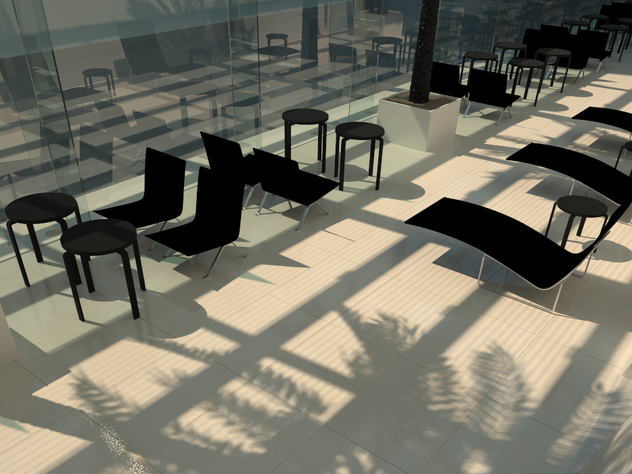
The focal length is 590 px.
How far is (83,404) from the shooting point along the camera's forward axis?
4.58m

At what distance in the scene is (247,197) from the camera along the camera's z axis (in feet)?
26.2

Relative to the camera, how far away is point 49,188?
22.4 ft

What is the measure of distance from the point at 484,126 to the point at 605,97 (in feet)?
12.5

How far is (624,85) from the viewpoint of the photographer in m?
14.4

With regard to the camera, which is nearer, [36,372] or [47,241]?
[36,372]

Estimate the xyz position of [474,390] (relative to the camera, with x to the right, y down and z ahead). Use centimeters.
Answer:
(134, 129, 486)

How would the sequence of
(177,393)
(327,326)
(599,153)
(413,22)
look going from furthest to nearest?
(413,22)
(599,153)
(327,326)
(177,393)

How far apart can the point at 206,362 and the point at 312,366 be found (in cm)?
94

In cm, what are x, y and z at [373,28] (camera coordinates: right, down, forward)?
(93, -328, 1026)

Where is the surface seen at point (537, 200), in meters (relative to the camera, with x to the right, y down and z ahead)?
(3.08, -0.49, 8.46)

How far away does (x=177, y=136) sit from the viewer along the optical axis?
8.12 m

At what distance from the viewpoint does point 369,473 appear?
4015 millimetres

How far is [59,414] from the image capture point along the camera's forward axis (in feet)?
14.7

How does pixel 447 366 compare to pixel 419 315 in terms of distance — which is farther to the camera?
pixel 419 315

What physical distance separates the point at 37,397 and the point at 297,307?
2.52 meters

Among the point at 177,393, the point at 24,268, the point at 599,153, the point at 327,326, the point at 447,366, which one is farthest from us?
the point at 599,153

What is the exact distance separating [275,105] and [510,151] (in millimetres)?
3957

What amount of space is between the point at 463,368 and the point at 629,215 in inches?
172

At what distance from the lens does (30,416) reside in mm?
4449

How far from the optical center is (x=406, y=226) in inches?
300

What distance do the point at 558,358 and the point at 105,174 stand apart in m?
5.52

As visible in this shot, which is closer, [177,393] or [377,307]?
[177,393]
